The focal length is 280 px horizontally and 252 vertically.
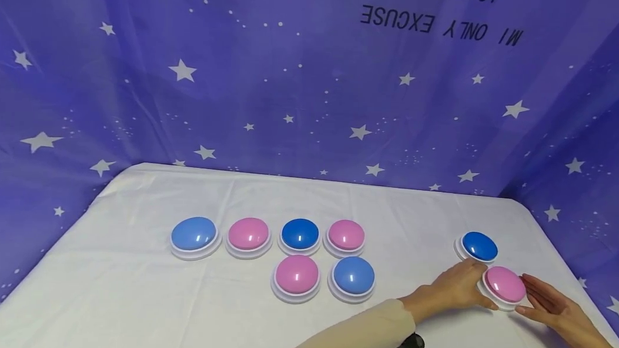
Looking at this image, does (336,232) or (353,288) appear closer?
(353,288)

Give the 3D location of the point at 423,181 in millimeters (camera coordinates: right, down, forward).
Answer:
(294, 23, 687)

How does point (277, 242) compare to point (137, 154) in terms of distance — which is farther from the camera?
point (137, 154)

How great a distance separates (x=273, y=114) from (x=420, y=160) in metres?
0.356

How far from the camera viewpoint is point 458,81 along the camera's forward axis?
1.600 feet

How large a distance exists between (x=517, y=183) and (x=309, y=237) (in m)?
0.659

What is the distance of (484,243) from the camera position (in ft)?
1.826

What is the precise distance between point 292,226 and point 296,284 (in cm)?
12.3

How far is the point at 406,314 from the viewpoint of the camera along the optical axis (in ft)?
1.213

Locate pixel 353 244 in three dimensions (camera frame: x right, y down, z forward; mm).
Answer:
(86, 154, 535)

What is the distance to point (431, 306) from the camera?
0.394 m

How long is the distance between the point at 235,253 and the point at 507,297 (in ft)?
1.625

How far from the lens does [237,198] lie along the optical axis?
24.71 inches

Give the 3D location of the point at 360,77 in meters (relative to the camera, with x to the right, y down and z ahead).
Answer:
(0.092, -0.194, 0.489)

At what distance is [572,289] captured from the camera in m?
0.516

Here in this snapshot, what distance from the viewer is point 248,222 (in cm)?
53.9

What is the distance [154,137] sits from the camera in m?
0.621

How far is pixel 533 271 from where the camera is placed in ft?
1.749

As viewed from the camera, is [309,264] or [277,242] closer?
[309,264]

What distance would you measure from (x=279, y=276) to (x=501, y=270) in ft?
1.382

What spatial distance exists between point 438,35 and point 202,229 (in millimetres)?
551
